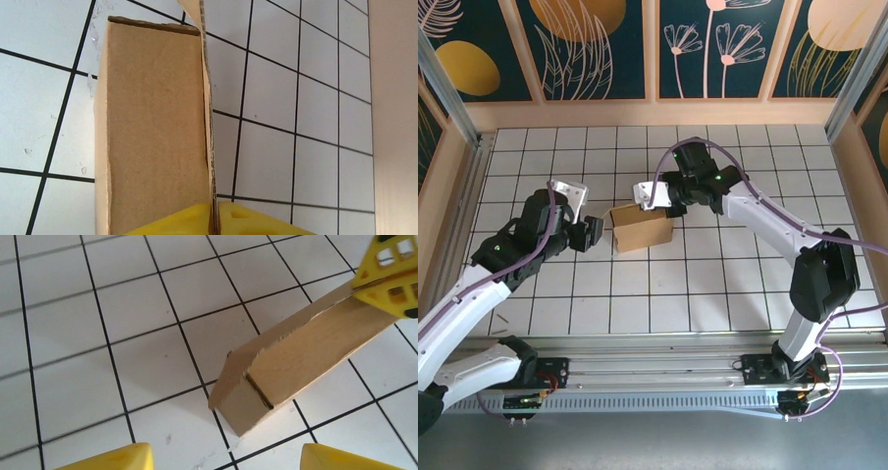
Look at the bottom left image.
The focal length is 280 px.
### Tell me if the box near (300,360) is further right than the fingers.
yes

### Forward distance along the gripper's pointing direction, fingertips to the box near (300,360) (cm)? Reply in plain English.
The along-axis distance from the fingertips to the box near (300,360) works out to 11.2 cm.

